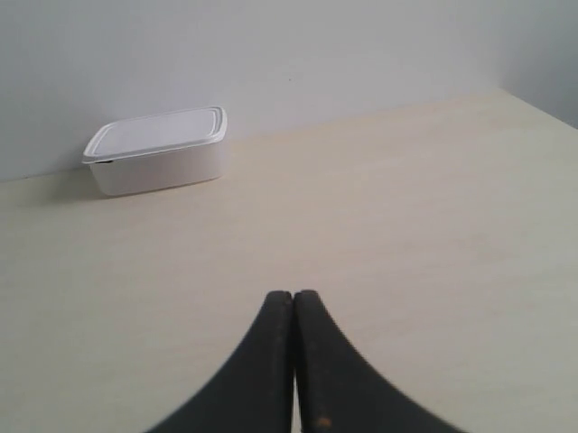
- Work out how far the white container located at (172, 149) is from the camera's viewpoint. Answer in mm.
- 586 mm
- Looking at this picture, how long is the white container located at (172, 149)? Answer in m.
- 0.181 m
